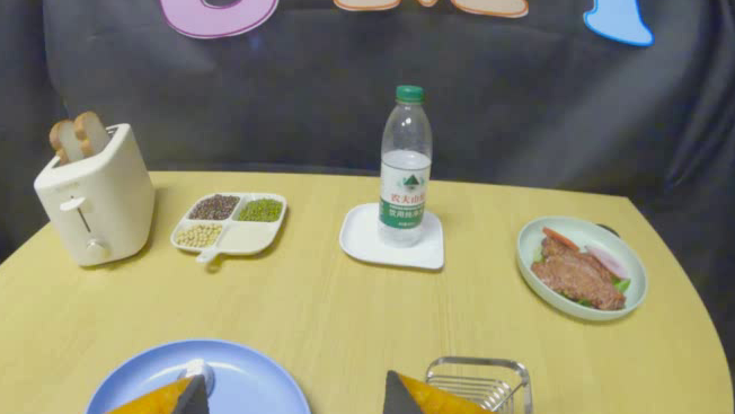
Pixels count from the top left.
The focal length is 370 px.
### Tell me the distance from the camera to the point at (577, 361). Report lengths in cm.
31.8

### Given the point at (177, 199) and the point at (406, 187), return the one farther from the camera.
point at (177, 199)

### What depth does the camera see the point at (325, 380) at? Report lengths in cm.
30.5

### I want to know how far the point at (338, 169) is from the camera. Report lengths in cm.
74.5

